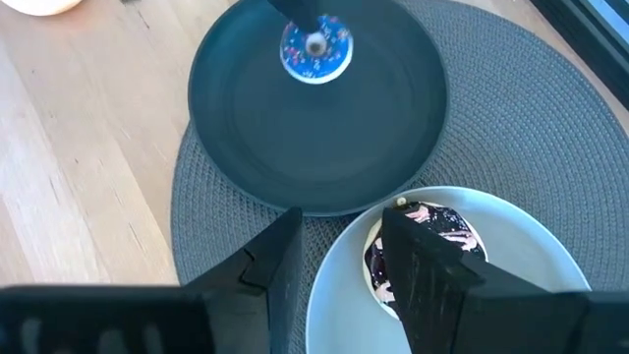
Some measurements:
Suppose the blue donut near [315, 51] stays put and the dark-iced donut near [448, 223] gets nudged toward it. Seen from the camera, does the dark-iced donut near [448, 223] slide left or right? left
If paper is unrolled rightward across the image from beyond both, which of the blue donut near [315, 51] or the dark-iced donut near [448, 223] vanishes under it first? the blue donut
